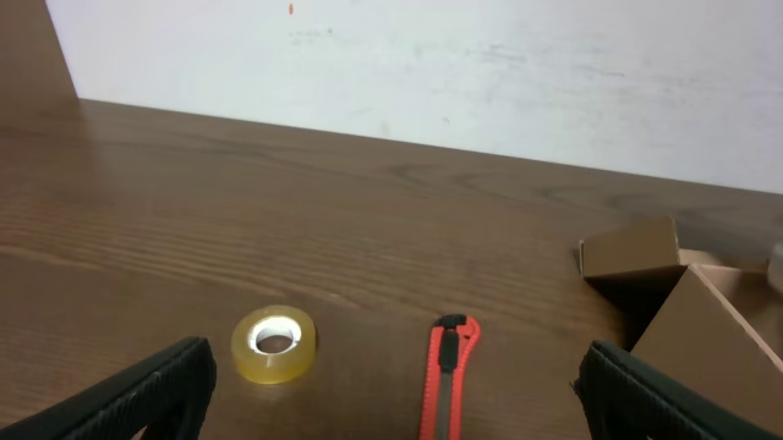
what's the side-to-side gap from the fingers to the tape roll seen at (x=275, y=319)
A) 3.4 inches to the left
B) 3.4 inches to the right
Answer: A
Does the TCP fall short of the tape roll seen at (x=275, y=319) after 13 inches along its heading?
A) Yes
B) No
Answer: B
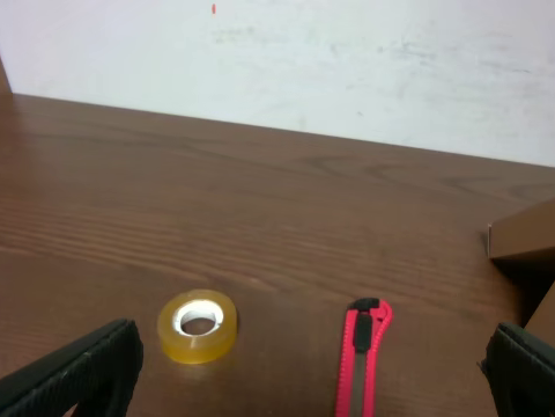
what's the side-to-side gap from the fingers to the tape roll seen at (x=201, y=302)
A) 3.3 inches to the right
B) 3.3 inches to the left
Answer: B
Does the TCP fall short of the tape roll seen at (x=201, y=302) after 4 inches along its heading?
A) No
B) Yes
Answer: B
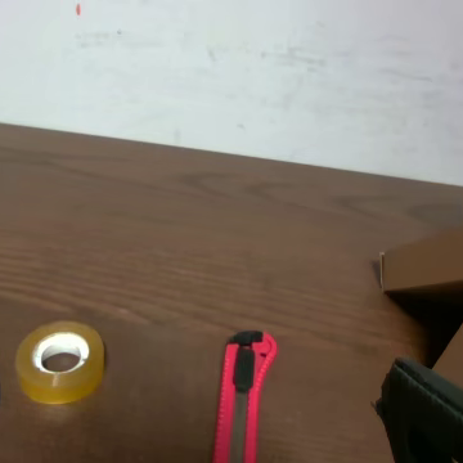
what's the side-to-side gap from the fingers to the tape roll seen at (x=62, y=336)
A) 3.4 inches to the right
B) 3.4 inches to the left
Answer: B
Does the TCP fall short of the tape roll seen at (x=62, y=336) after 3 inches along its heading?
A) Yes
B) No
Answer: A
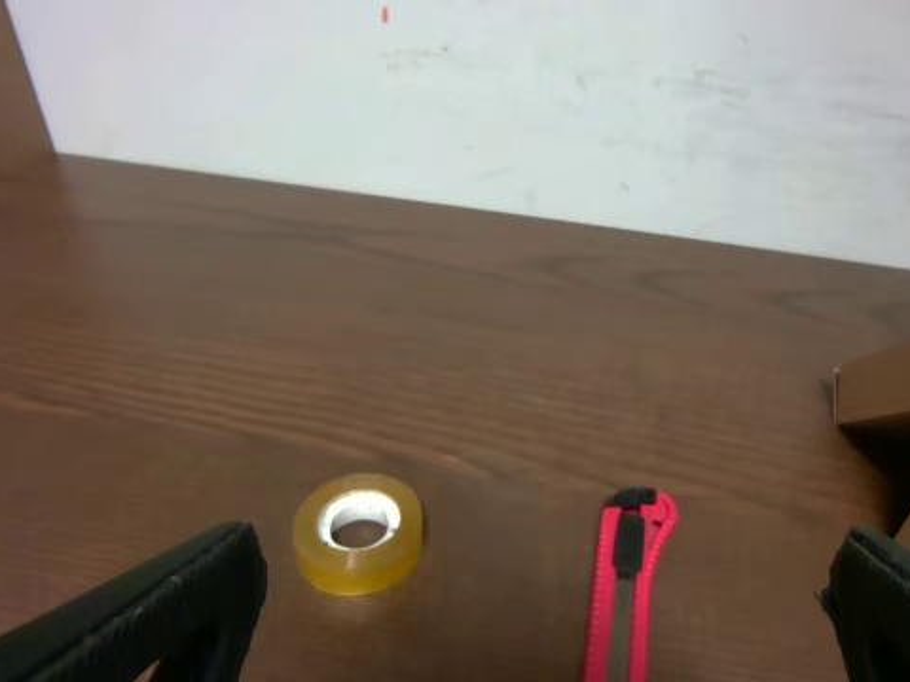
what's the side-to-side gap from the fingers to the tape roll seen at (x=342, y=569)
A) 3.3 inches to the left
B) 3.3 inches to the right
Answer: A
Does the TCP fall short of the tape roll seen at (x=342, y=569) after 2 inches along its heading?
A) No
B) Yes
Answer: B
